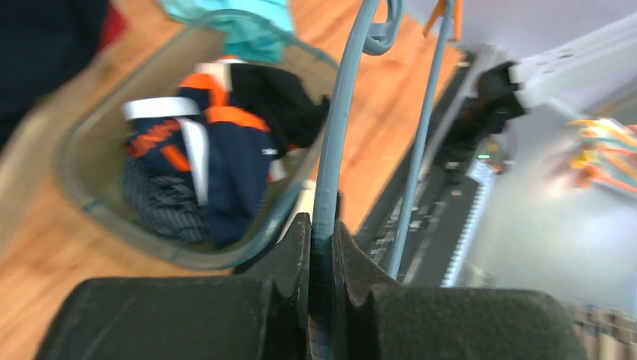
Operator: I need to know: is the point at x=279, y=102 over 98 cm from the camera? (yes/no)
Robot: no
